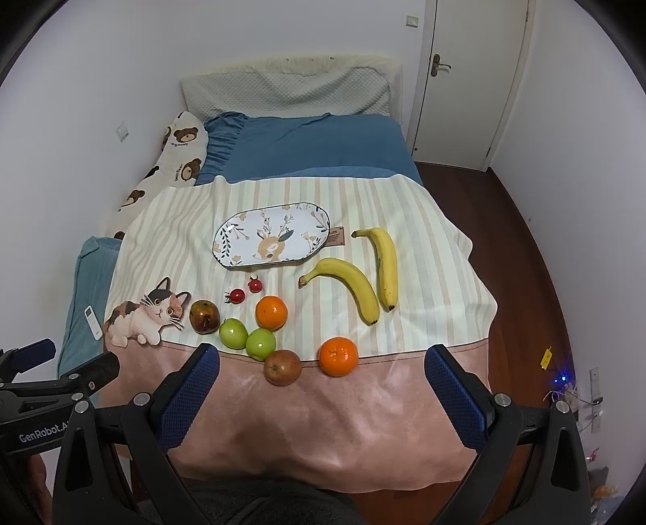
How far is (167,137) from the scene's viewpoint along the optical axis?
114.0 cm

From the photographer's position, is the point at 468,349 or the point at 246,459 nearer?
the point at 246,459

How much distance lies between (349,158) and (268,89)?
31.65 inches

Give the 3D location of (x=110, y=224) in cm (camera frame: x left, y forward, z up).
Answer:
(97.8, 83.8, 21.9)

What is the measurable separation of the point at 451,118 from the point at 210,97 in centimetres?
176.6

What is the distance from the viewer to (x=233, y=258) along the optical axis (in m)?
0.52

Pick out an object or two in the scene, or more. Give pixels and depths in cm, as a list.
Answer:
- empty oval floral plate (271, 242): 54.0 cm
- white door (467, 81): 114.8 cm
- reddish apple (282, 367): 38.3 cm

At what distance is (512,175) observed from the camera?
58.67 inches

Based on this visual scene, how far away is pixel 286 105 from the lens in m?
1.38

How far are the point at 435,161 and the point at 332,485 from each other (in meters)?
2.22

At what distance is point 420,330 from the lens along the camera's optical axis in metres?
0.44

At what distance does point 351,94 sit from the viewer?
4.308 ft

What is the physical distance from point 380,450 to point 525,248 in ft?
5.98

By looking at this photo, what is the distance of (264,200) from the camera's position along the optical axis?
592mm

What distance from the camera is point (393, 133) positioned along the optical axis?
125.9 cm

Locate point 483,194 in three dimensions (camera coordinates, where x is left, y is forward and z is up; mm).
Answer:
(-1326, 1652, 627)

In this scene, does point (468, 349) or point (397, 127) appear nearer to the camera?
point (468, 349)

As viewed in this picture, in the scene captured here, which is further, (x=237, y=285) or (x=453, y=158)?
(x=453, y=158)
